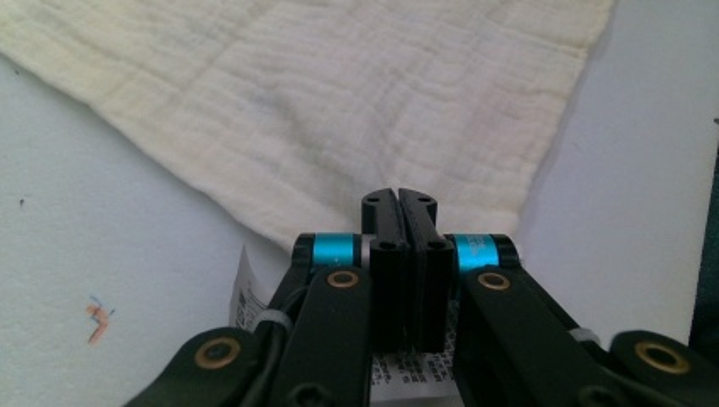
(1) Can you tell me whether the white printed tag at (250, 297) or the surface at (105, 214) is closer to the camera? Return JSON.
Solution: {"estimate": "white printed tag at (250, 297)"}
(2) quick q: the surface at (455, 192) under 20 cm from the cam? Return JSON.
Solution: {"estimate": true}
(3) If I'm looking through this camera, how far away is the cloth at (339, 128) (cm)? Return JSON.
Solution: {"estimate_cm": 14.1}
